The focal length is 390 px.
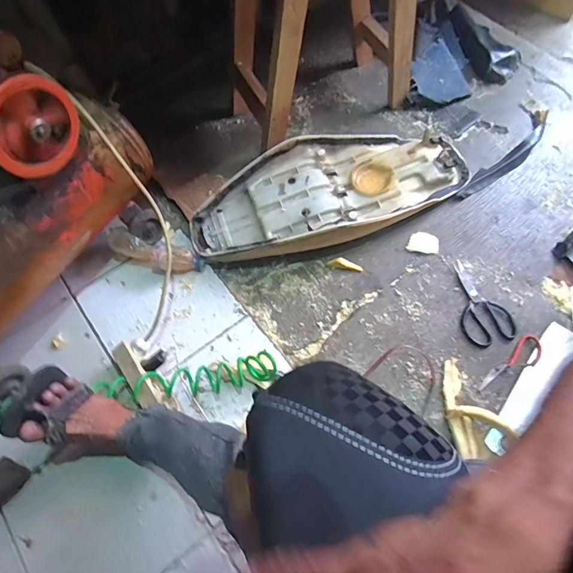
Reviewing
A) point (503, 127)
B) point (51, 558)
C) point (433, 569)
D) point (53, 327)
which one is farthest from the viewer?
point (503, 127)

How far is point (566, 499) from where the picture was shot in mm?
212

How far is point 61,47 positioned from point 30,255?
22.14 inches

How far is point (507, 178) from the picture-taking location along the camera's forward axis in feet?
3.247

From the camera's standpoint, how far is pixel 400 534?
0.235 m

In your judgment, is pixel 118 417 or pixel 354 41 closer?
pixel 118 417

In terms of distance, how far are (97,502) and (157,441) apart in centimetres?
29.0

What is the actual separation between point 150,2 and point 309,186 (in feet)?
2.321

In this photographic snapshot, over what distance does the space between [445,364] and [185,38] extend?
1114 millimetres

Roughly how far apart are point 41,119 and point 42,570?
76.0cm

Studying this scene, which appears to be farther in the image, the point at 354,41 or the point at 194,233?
the point at 354,41

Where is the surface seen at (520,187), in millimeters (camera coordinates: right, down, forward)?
(589, -249, 979)

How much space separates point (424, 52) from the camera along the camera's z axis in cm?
112.0

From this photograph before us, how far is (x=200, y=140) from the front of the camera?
1113 mm

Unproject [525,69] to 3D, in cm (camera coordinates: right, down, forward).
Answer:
(69.0, -62.7, 112.2)

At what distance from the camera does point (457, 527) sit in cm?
21.6

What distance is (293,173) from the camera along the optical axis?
3.079 feet

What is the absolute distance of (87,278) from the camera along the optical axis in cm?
93.0

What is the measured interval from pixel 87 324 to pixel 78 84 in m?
0.518

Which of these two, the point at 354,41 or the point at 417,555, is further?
the point at 354,41

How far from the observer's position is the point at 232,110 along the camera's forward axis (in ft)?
3.657

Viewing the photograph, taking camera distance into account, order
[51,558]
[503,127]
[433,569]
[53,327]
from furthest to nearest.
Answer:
[503,127], [53,327], [51,558], [433,569]

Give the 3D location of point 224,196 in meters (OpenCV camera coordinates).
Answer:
(-0.150, -0.217, 0.949)
